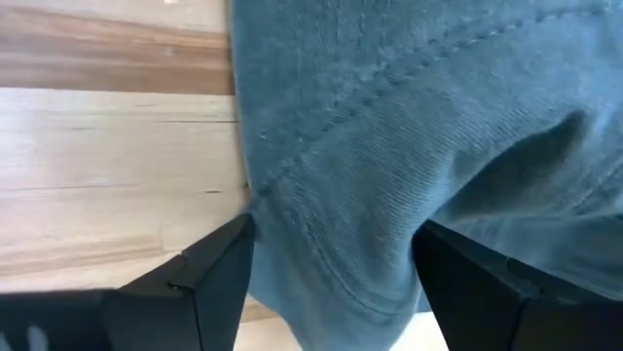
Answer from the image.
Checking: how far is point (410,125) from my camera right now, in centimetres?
8 cm.
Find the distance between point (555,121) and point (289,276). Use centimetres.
9 cm.
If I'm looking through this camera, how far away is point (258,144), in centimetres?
10 cm.
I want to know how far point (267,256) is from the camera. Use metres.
0.11 m.
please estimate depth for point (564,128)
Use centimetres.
9 cm.
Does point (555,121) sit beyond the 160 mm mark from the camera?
No.
